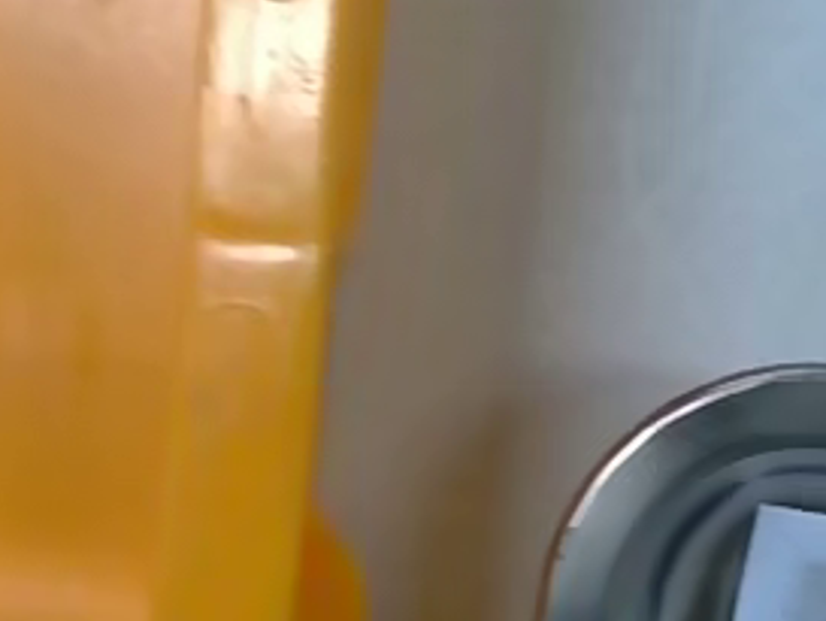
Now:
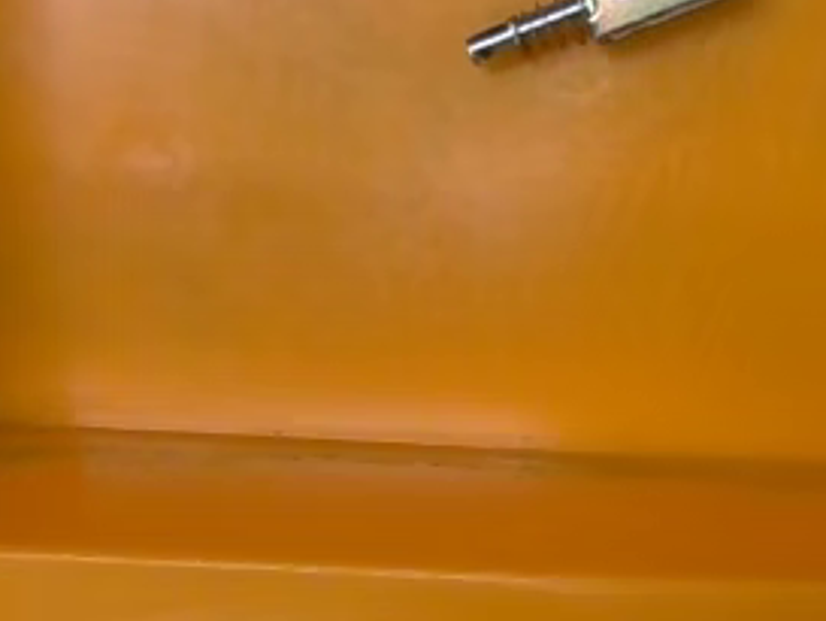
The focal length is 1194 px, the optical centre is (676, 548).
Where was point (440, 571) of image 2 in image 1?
out of view
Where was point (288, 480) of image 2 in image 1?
out of view
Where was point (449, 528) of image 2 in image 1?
out of view
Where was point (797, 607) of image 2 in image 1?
out of view
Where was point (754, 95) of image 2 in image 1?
out of view
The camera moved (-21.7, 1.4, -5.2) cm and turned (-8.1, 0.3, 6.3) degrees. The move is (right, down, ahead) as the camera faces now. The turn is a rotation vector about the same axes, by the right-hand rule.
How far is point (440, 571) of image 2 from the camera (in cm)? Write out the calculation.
Same point in image 1: out of view, so can't triangulate
Estimated depth ≈ 19.3 cm
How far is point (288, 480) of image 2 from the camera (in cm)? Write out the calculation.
Same point in image 1: out of view, so can't triangulate
Estimated depth ≈ 23.3 cm
